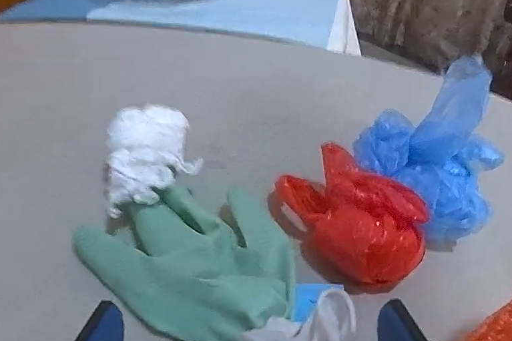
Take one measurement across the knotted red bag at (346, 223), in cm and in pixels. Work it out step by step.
Actual span ≈ 5.1 cm
Edges: (325, 259), (376, 175)
Span in the image = √((376 − 325)² + (259 − 175)²) = 98 px
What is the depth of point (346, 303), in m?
0.141
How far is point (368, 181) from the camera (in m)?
0.206
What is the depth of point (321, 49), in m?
0.456
